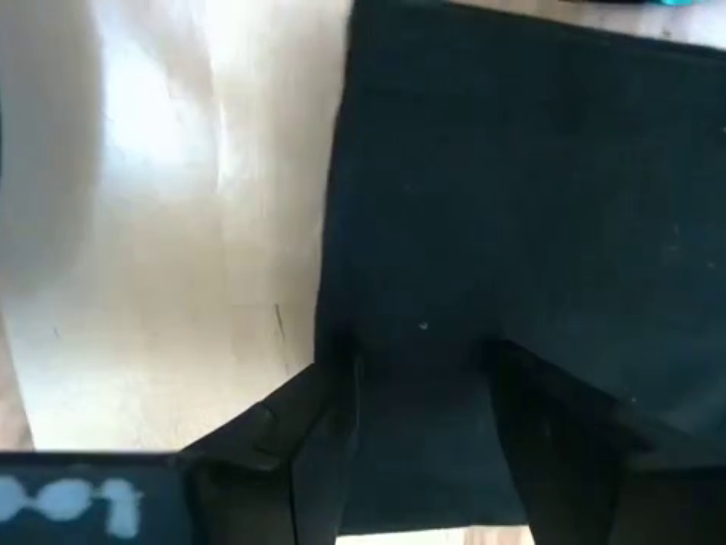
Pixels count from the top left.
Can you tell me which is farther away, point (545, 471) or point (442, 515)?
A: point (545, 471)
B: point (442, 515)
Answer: B: point (442, 515)
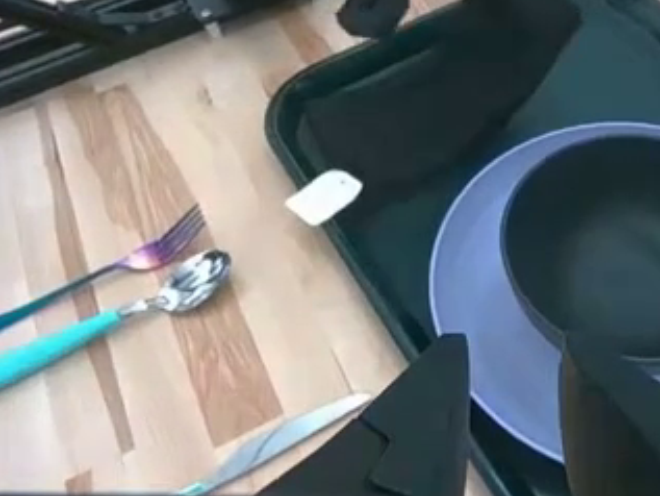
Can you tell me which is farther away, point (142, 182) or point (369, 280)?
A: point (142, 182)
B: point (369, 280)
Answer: A: point (142, 182)
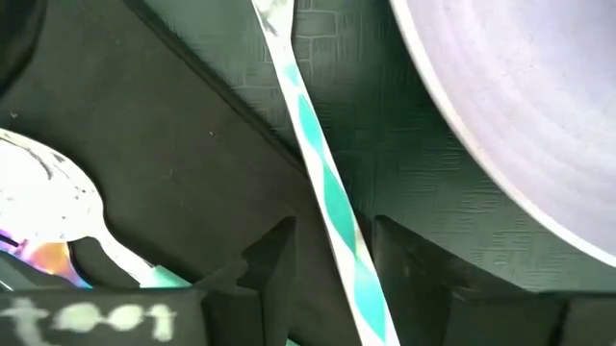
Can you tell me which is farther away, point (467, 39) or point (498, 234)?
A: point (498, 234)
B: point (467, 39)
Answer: A: point (498, 234)
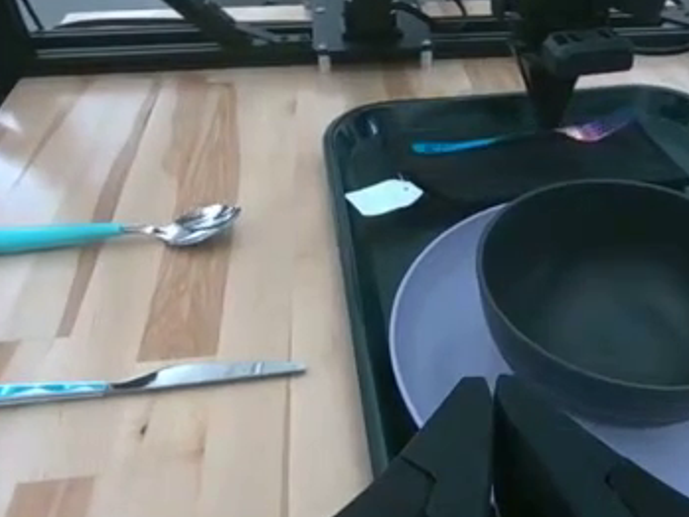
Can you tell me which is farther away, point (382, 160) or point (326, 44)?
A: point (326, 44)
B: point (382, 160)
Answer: A: point (326, 44)
